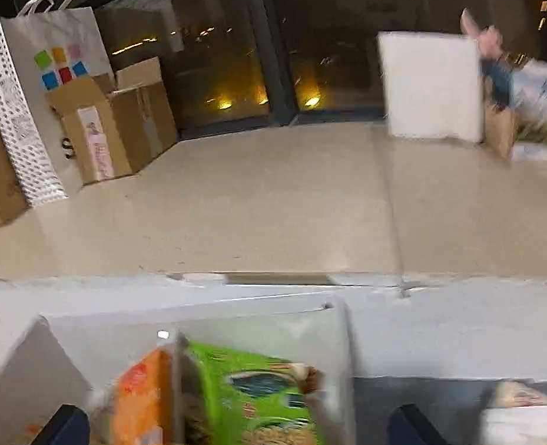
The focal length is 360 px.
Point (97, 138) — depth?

60.7 cm

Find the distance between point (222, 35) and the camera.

72.2 cm

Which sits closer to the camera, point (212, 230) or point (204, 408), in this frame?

point (204, 408)

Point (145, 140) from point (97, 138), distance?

9.9 cm

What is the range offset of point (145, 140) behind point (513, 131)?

25.5 cm

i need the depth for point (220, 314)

28.1 cm

